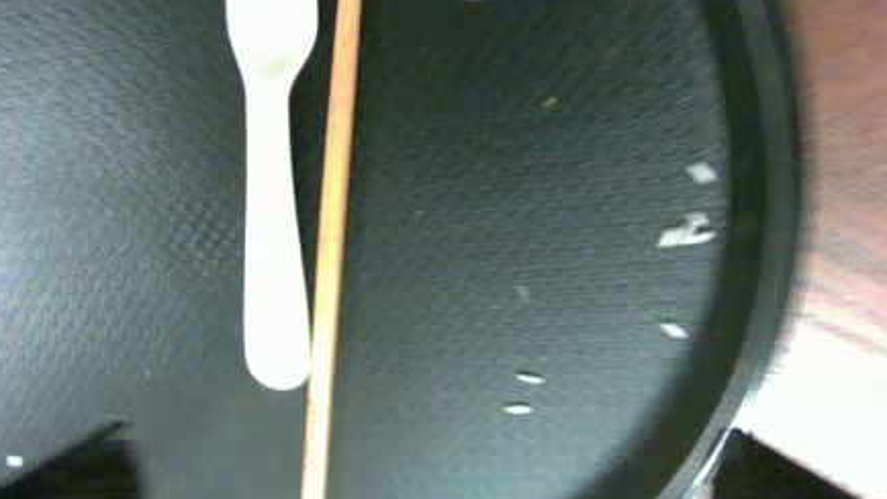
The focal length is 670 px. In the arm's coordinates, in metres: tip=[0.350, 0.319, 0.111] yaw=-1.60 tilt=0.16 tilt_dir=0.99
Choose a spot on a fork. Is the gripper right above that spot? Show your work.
Fork: pixel (264, 119)
Going straight down, the gripper lands at: (479, 203)
Gap right in the picture ~ -0.065 m
Gap up in the picture ~ 0.024 m
Picture right, in the arm's axes = (cos(yaw), sin(yaw)) = (cos(-1.60), sin(-1.60)) = (-0.029, -1.000)
Picture up, in the arm's axes = (-sin(yaw), cos(yaw)) = (1.000, -0.029)
Move = gap right * picture right + gap up * picture up = -0.065 * (-0.029, -1.000) + 0.024 * (1.000, -0.029) = (0.026, 0.064) m
Goal = tip + move = (0.350, 0.319) + (0.026, 0.064) = (0.376, 0.383) m
Length of the move = sqrt(0.026**2 + 0.064**2) = 0.069 m
Lined up (within 0.02 m)? 0.069 >= 0.02, so no
